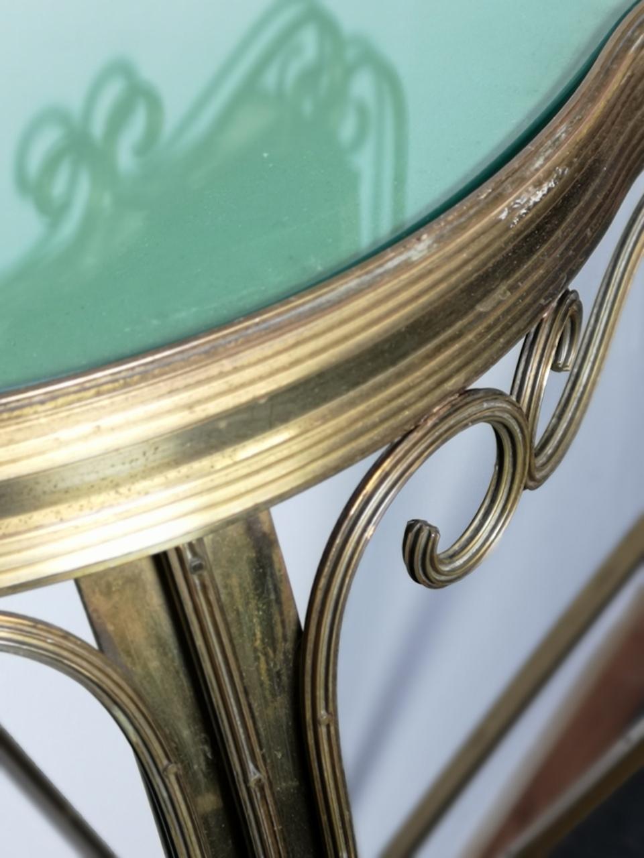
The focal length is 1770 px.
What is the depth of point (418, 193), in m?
0.519
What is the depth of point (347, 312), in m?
0.490
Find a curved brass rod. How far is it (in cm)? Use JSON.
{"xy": [537, 371], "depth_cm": 58.1}
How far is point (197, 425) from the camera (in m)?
0.484
